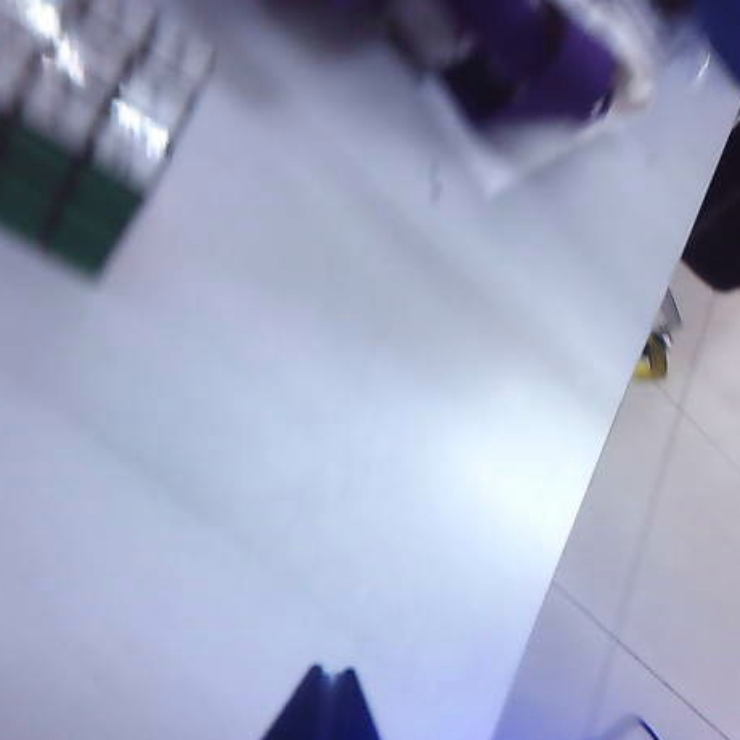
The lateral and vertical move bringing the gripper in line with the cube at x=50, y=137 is 8.2 cm to the left and 4.4 cm up.
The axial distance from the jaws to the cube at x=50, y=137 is 13.0 cm.
